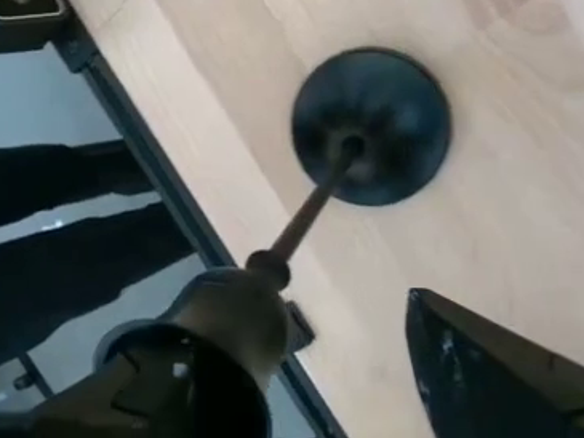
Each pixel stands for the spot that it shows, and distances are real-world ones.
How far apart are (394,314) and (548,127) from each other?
0.109 metres

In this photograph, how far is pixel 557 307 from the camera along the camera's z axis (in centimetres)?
22.5

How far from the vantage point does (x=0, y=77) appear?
4.688ft

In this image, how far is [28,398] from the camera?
5.950ft

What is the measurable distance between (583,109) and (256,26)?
13.6cm

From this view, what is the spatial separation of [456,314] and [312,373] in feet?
0.685

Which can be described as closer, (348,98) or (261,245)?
(348,98)

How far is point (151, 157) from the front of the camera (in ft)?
0.923

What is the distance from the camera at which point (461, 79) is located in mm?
208

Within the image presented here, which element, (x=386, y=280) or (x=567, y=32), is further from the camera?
(x=386, y=280)

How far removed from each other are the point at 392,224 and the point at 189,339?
6.76 inches

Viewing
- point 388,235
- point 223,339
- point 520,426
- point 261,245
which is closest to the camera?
point 520,426

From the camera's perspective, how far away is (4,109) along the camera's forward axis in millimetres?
1465

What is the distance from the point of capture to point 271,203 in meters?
0.260

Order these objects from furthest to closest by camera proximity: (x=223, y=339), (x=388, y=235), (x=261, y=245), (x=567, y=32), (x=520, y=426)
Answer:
(x=261, y=245) > (x=388, y=235) > (x=567, y=32) > (x=223, y=339) > (x=520, y=426)

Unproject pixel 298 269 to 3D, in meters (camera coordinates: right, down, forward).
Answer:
(0.003, 0.026, 0.266)

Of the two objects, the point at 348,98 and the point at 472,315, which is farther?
the point at 348,98

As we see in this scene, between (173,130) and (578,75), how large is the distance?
0.182 meters

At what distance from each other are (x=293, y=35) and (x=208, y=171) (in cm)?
8.2

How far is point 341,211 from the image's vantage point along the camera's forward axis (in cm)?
24.7

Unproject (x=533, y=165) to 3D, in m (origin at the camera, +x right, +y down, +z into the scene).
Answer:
(0.095, -0.021, 0.209)

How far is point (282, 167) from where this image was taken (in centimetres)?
25.1

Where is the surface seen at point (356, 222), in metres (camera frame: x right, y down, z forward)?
(0.030, 0.002, 0.246)
